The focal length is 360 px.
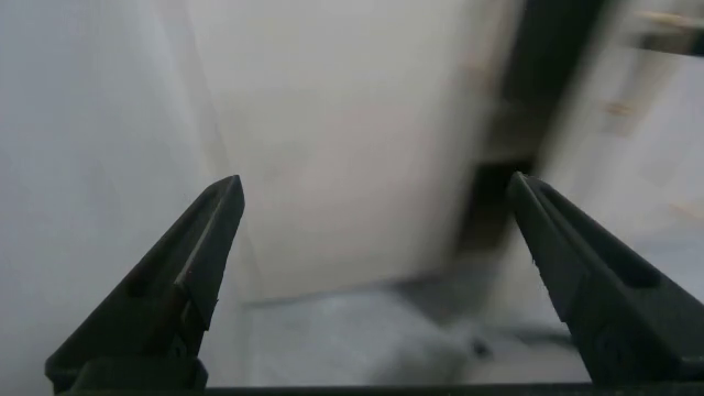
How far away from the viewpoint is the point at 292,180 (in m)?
0.568

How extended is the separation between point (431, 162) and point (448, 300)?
409 millimetres

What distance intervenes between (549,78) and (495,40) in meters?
0.112

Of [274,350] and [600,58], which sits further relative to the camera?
[274,350]

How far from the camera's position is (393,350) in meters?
0.777

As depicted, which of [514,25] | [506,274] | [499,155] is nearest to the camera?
[514,25]

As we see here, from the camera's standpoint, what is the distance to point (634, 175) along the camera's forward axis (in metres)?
0.608

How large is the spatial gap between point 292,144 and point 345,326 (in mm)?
469

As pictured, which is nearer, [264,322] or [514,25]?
[514,25]

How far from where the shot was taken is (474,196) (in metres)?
0.683

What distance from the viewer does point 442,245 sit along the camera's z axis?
2.534ft

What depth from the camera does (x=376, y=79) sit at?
0.473 m

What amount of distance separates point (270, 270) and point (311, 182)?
0.781 ft

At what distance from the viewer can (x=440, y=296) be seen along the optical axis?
0.862m

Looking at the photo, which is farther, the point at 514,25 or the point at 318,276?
the point at 318,276

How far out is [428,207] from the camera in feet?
2.222

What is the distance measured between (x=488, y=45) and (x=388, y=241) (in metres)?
0.399

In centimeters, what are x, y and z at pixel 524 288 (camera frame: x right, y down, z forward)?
(41.5, 20.8, 85.6)

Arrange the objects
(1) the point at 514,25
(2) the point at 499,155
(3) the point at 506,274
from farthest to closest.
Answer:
1. (3) the point at 506,274
2. (2) the point at 499,155
3. (1) the point at 514,25

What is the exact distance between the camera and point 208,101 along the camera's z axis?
45.4cm

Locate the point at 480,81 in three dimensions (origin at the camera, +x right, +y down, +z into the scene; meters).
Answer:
(0.182, -0.169, 0.505)

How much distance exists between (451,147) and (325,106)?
8.85 inches

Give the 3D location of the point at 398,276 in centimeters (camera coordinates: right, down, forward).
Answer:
(11.1, 17.3, 83.4)
